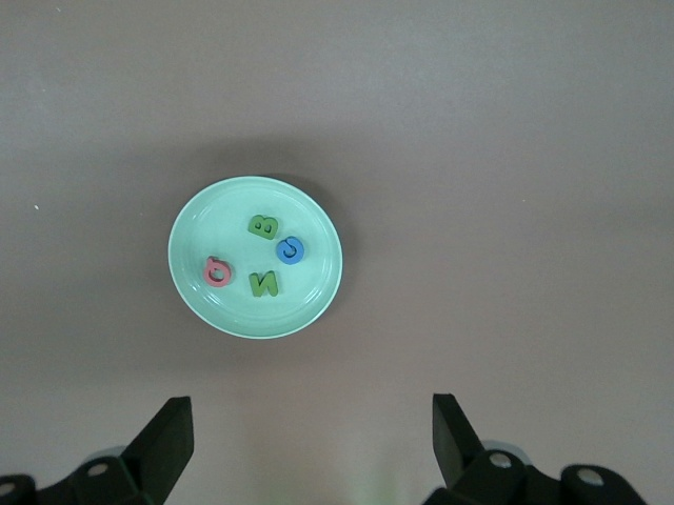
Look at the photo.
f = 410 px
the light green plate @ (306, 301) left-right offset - left: 2.6 cm
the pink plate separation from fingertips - not in the image
